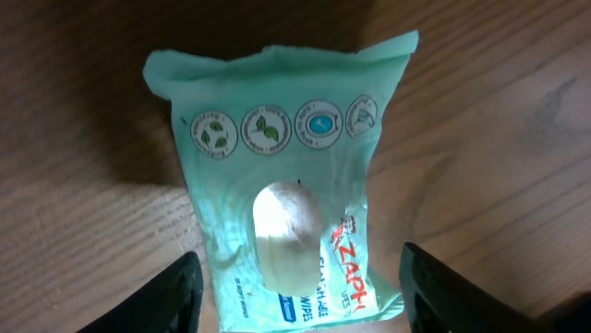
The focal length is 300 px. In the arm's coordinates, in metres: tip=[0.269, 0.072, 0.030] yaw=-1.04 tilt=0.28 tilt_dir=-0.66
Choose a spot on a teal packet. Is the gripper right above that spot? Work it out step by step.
Teal packet: pixel (278, 110)
Where the gripper would land: (285, 257)
Gap right in the image ~ -0.002 m
Gap up in the image ~ 0.051 m
Image right, in the arm's axes = (cos(yaw), sin(yaw)) = (cos(-1.04), sin(-1.04)) = (0.506, -0.862)
Image up, in the arm's axes = (-sin(yaw), cos(yaw)) = (0.862, 0.506)
Move = gap right * image right + gap up * image up = -0.002 * (0.506, -0.862) + 0.051 * (0.862, 0.506) = (0.043, 0.028) m
Target = tip + move = (0.269, 0.072) + (0.043, 0.028) = (0.312, 0.100) m
Length of the move = sqrt(0.043**2 + 0.028**2) = 0.051 m
Lined up (within 0.02 m)? 0.051 >= 0.02, so no
